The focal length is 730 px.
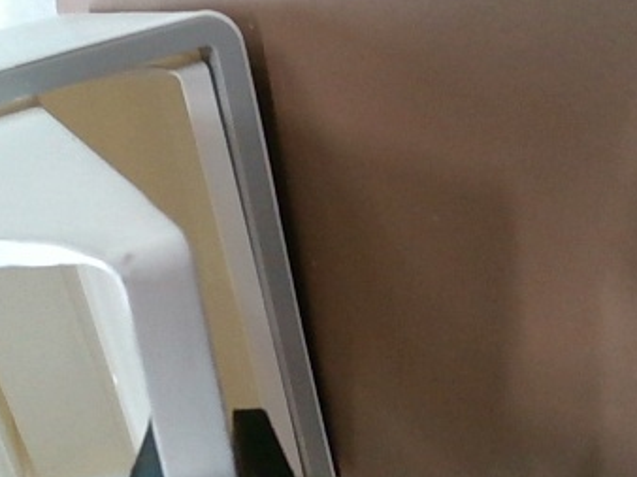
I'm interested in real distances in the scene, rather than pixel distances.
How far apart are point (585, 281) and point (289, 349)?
180 mm

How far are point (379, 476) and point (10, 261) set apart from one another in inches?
8.47

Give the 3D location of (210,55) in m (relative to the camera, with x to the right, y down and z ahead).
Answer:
(-0.042, -0.070, 0.275)

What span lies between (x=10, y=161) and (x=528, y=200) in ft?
0.44

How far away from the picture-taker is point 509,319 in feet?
0.63

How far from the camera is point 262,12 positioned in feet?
0.88

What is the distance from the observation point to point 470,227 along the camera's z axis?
0.20m

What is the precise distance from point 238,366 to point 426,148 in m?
0.17

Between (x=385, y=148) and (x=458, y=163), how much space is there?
0.04m

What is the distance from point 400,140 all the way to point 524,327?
0.206ft

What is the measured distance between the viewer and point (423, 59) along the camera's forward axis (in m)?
0.19

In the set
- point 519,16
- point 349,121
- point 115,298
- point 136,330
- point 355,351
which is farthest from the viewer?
point 355,351

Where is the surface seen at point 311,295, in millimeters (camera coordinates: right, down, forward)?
(-3, 24, 315)

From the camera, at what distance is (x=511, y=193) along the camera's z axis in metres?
0.17

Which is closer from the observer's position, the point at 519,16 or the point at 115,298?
the point at 519,16

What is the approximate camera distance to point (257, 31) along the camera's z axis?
11.01 inches

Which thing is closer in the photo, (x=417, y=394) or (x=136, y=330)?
(x=136, y=330)

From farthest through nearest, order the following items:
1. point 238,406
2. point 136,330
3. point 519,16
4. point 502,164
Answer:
1. point 238,406
2. point 502,164
3. point 519,16
4. point 136,330

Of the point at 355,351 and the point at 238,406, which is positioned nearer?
the point at 355,351

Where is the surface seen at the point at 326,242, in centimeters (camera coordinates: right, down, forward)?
(0.3, 0.1, 28.2)

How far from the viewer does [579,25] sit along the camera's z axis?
0.461 ft

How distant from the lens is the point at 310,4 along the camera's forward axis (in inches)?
9.26

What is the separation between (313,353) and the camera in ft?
1.10
